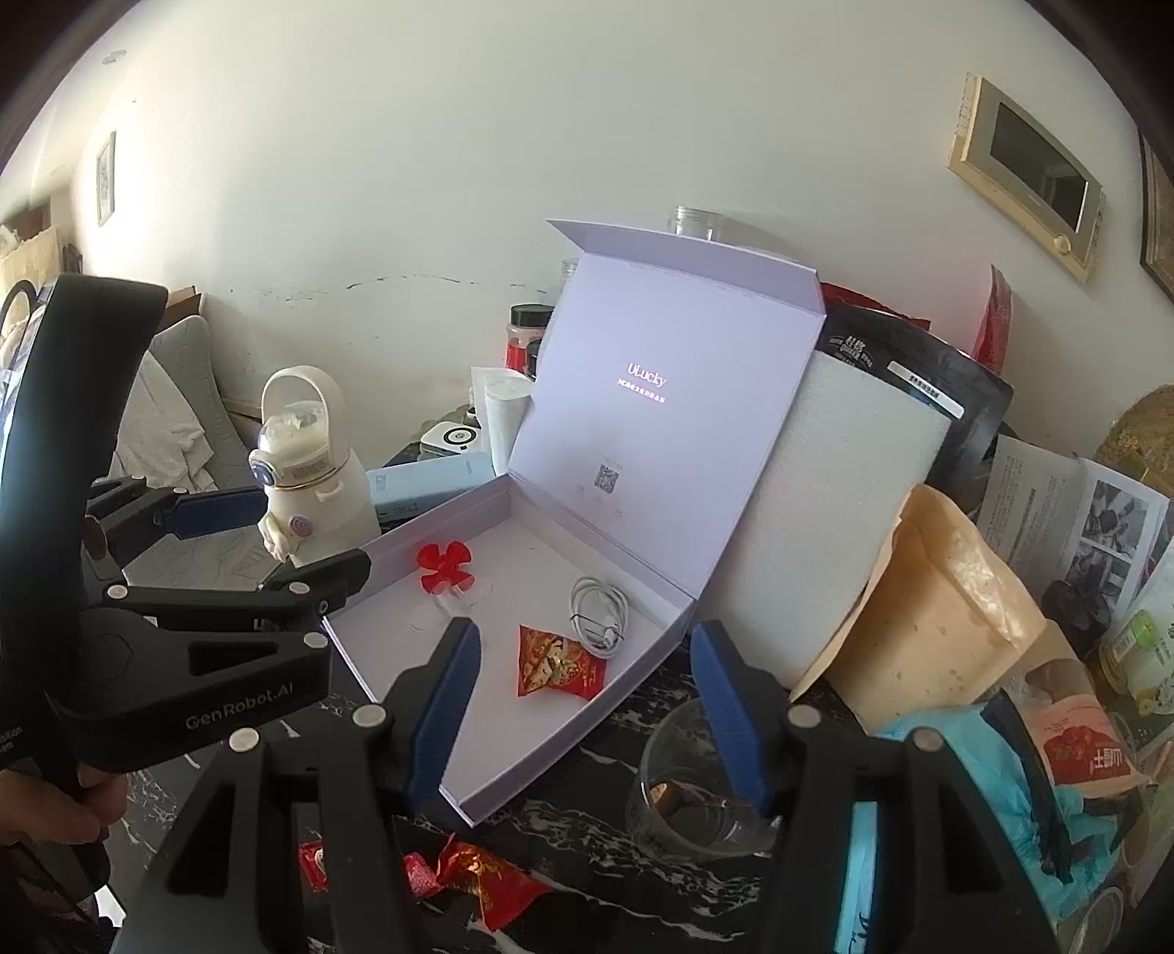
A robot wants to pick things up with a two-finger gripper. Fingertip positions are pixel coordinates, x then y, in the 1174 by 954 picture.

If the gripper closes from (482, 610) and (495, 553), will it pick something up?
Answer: No

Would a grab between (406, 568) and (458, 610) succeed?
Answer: No

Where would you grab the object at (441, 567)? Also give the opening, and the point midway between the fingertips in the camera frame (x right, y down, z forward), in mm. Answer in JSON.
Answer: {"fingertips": [[462, 608], [475, 552]], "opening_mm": 66, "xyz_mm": [-103, 62, 388]}

